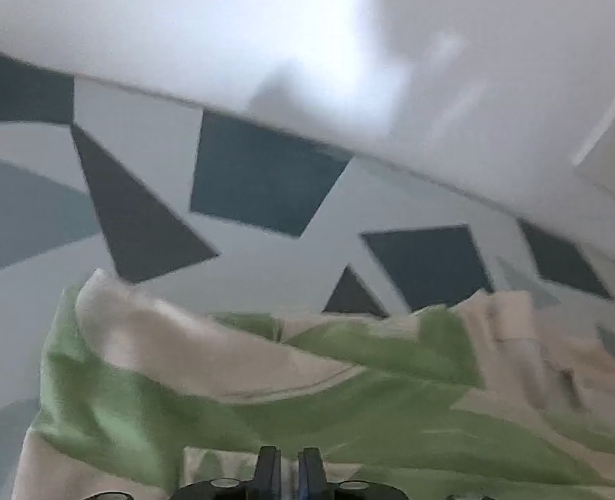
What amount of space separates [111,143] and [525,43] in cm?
30.0

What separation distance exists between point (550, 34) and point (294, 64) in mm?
195

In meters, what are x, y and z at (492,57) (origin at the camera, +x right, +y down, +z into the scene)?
(0.138, -0.148, 0.358)

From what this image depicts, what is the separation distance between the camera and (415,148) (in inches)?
16.04

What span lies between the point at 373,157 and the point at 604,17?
22.5 centimetres

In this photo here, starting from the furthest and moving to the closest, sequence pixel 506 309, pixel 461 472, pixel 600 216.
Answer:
pixel 600 216 → pixel 506 309 → pixel 461 472

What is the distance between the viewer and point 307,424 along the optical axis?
0.20 metres

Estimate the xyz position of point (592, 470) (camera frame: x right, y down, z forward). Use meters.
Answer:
(0.159, 0.114, 0.237)

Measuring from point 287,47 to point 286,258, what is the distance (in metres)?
0.16

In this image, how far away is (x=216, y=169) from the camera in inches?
12.48

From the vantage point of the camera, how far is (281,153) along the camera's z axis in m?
0.36

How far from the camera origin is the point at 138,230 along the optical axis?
25.4cm

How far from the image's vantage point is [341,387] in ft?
0.71

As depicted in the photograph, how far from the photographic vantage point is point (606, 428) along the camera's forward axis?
274mm

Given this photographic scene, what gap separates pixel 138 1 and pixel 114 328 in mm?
246

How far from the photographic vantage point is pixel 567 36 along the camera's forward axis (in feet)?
1.12

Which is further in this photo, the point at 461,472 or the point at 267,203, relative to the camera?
the point at 267,203

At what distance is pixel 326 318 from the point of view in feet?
0.81

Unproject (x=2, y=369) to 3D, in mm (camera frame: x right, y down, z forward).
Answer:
(-118, 42, 173)

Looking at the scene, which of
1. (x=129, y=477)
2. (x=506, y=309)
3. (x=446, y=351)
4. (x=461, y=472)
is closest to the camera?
(x=129, y=477)

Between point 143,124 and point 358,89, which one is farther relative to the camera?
point 358,89

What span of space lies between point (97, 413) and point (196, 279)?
0.310ft

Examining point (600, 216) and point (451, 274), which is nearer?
point (451, 274)
